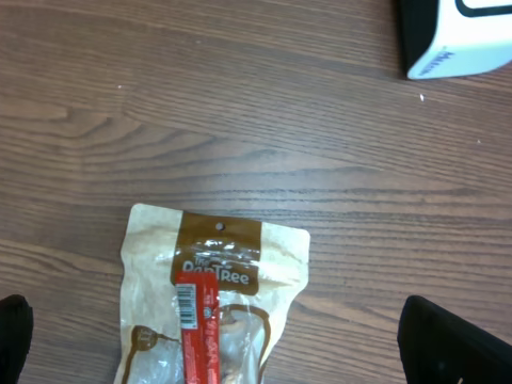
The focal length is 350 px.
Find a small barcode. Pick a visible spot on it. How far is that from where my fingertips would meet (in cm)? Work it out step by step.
Where the fingertips would meet: pixel (206, 315), depth: about 9.5 cm
Small barcode: pixel (186, 289), depth: about 26.3 cm
Ahead = object depth - fingertip depth = 26.3 - 9.5 = 16.8 cm
Right of the fingertips: about -1.7 cm
Down from the fingertips: about 3.9 cm
Straight-line distance = sqrt(ahead^2 + right^2 + down^2) = sqrt(16.8^2 + (-1.7)^2 + 3.9^2) = 17.3 cm
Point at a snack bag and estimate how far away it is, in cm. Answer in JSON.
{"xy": [253, 251], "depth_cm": 28.5}
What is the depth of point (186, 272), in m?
0.268
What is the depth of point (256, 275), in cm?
27.9
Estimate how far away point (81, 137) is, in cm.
30.3
